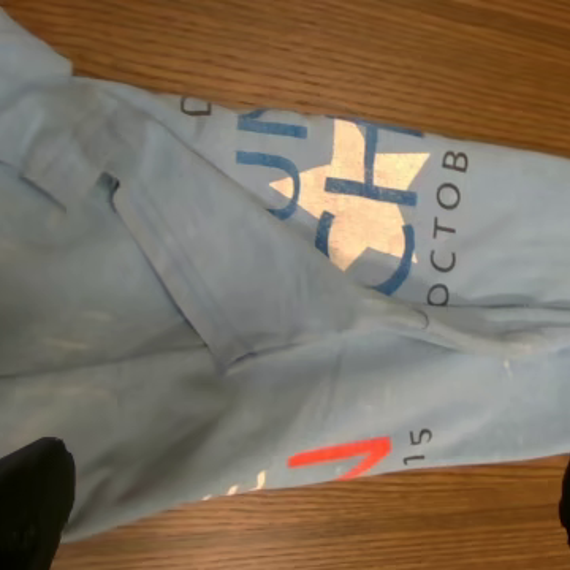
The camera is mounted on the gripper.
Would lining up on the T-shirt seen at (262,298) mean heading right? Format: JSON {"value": false}
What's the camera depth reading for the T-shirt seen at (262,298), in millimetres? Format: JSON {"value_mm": 248}
